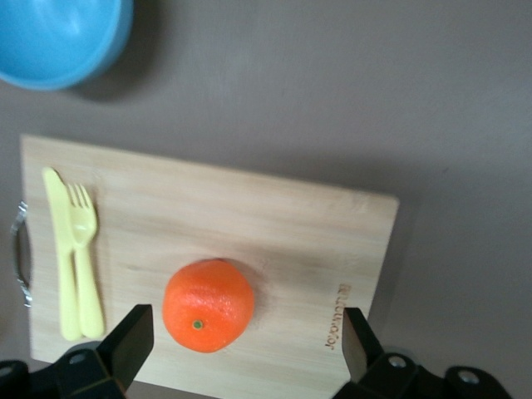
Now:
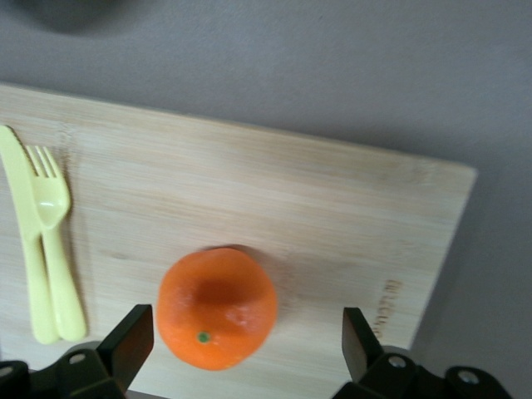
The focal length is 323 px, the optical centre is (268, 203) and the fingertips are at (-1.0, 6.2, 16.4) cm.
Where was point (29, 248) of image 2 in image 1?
[63, 261]
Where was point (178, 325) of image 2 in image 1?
[179, 315]
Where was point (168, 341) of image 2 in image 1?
[171, 328]
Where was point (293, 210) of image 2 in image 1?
[266, 231]
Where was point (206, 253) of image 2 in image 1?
[200, 264]
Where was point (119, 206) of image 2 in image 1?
[135, 229]
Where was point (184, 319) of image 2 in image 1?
[184, 311]
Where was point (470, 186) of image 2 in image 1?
[395, 212]
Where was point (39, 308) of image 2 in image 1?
[68, 311]
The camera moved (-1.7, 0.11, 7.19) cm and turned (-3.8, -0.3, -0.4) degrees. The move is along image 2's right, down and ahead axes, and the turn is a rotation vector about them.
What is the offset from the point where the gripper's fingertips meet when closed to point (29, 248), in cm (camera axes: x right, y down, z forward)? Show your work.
Match in image 1: (63, 261)
Lens distortion: small
With the camera's turn undone = (63, 261) rotated by (3.8, 0.3, 0.4) degrees = (67, 238)
Disparity in x = 67 - 29 = 38 px
Pixels from centre = 67 - 268 = -201 px
Depth = (focal length * move right - pixels from centre * move ahead) / disparity = (323 * (-1.7) - (-201) * 7.19) / 38 = (-549.1 - (-1445.19)) / 38 = 896.09 / 38 = 23.6 cm
Right of the camera ≈ -17.7 cm
Down from the camera ≈ 3.3 cm
From the fingertips = (right, down, depth) - fingertips = (-17.7, 3.3, 23.6) - (-1.0, 6.2, 16.4) = (-16.7, -2.9, 7.2) cm
Would the fingertips close on that exact spot? no
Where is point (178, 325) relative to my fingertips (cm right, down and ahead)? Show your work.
Match in image 1: (179, 315)
Lens distortion: small
With the camera's turn undone = (179, 315) rotated by (3.8, 0.3, 0.4) degrees = (182, 291)
Disparity in y = 291 - 325 = -34 px
Pixels from centre = 291 - 203 = 88 px
Depth = (focal length * move down - pixels from centre * move ahead) / disparity = (323 * 0.11 - 88 * 7.19) / (-34) = (35.53 - 632.72) / (-34) = -597.19 / (-34) = 17.6 cm
Right of the camera = (x - centre x) * depth / focal length = (178 - 268) * 17.6 / 323 = -4.9 cm
Down from the camera = (y - centre y) * depth / focal length = (325 - 203) * 17.6 / 323 = 6.6 cm
From the fingertips = (right, down, depth) - fingertips = (-4.9, 6.6, 17.6) - (-1.0, 6.2, 16.4) = (-3.9, 0.4, 1.2) cm
Would the fingertips close on that exact spot? maybe
